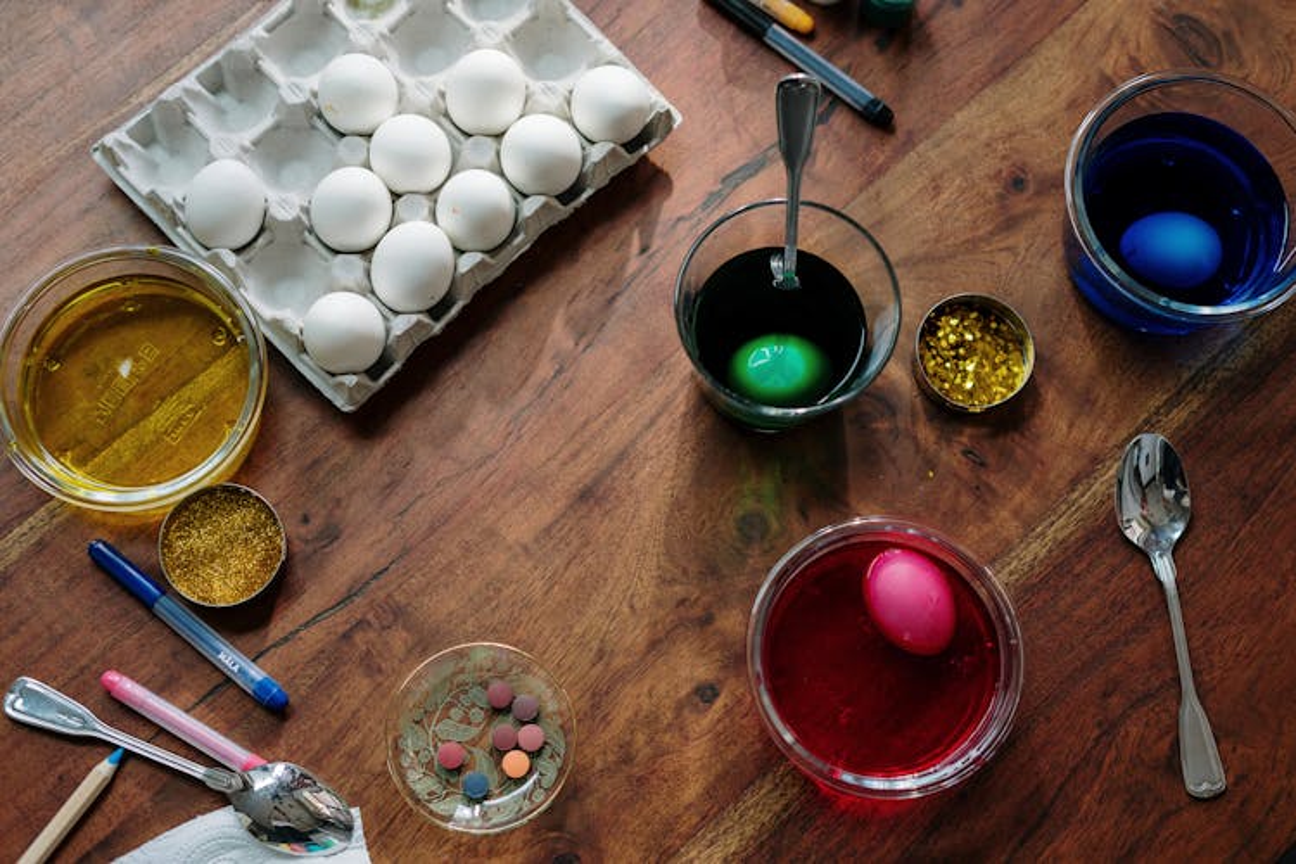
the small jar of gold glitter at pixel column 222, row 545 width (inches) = 3
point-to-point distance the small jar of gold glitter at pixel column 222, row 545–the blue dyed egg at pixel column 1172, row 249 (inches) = 21
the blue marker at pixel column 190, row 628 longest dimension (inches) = 5
